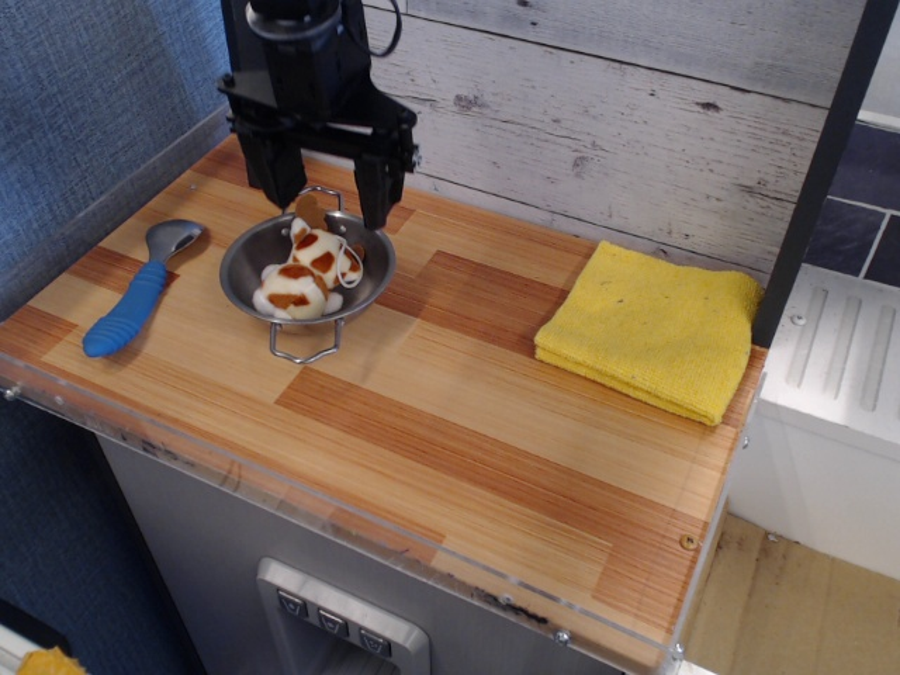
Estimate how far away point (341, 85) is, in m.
0.389
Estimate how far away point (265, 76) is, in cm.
41.1
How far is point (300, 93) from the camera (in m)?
0.382
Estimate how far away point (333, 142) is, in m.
0.406
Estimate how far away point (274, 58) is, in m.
0.373
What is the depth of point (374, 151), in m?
0.392
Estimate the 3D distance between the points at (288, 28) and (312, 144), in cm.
6.9
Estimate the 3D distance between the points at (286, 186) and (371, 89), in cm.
7.7
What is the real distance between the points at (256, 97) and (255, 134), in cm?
1.9
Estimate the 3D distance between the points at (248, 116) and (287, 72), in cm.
4.8
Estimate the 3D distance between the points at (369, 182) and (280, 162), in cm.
6.0
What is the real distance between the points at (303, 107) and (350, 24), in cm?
4.2
